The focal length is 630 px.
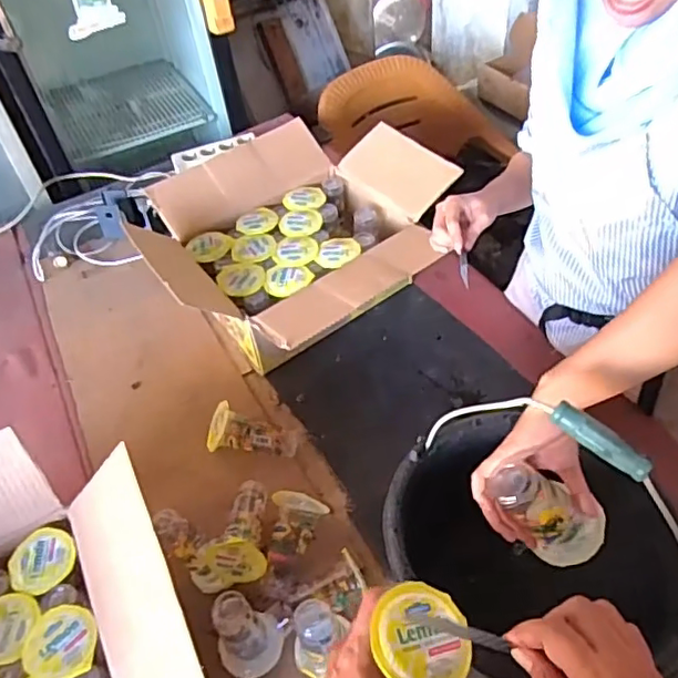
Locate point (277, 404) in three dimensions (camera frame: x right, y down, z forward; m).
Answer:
(-0.096, 0.103, 0.992)

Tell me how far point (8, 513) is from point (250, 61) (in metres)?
1.573

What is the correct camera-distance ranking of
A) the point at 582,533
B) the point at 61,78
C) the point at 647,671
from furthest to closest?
the point at 61,78, the point at 582,533, the point at 647,671

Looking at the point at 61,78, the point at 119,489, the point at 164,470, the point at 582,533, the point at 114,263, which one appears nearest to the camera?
the point at 582,533

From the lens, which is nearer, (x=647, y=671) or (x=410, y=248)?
(x=647, y=671)

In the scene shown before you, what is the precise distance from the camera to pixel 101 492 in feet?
2.357

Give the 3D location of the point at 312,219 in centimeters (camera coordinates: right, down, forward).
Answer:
(-4.5, -20.4, 108.6)

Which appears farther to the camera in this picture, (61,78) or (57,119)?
(61,78)

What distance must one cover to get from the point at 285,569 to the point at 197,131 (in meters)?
1.287

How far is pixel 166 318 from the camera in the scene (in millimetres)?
1147

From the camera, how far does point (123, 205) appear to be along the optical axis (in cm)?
129.7

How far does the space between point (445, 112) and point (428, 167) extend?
723mm

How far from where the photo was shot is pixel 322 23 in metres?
1.985

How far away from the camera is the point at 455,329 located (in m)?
1.049

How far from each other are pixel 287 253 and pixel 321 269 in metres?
0.069

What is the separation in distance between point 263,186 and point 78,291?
1.357 feet

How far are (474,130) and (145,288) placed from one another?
1.026 m

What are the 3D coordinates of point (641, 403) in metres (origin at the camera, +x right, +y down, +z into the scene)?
(0.435, 0.093, 0.910)

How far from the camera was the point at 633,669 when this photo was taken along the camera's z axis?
36.0 cm

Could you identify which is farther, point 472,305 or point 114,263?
point 114,263

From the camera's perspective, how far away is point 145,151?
1.578 meters

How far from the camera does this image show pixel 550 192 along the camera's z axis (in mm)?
821

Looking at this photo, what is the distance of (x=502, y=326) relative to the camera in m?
1.038
